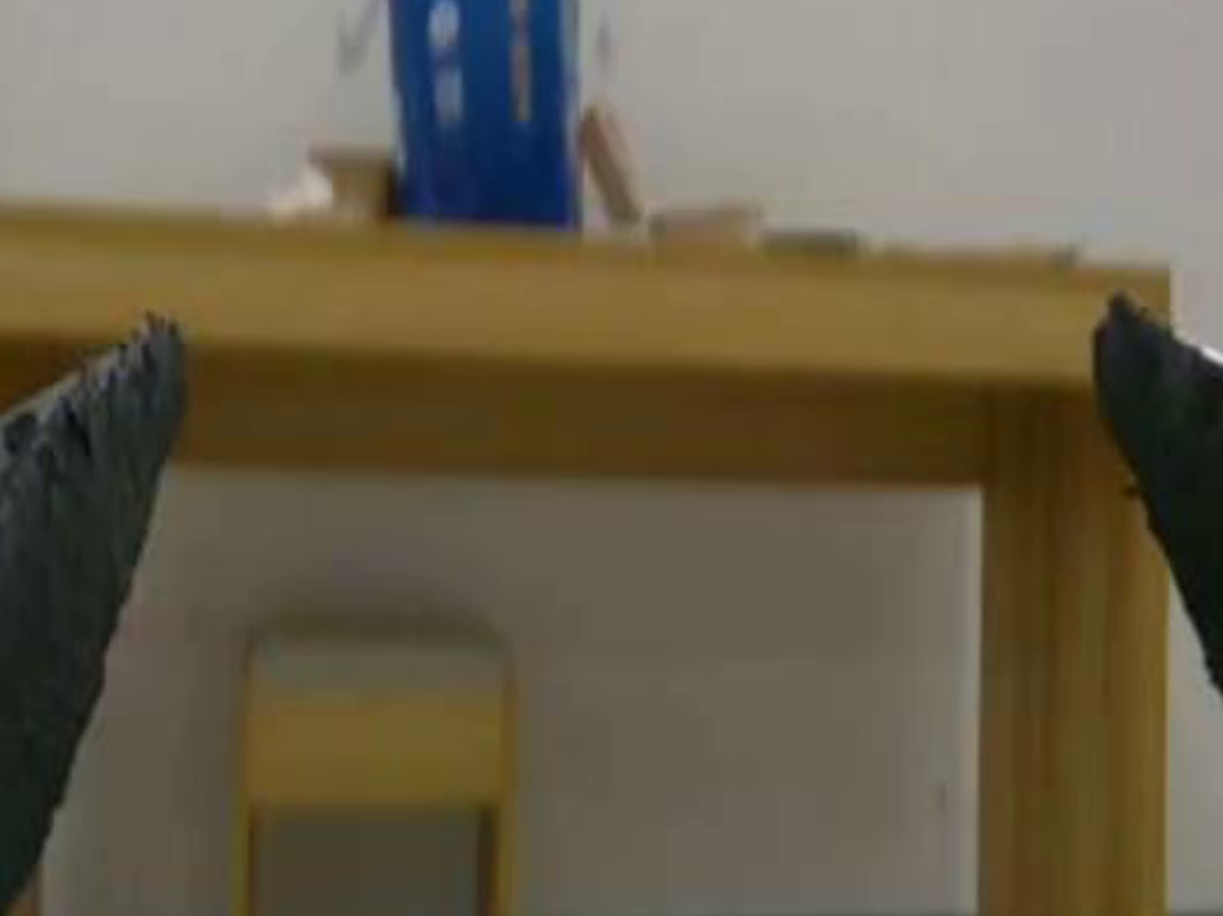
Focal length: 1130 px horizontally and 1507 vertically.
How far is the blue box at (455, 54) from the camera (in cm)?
135.1
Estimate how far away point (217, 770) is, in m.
1.594
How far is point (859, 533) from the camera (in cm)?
176.2
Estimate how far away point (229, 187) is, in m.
1.648
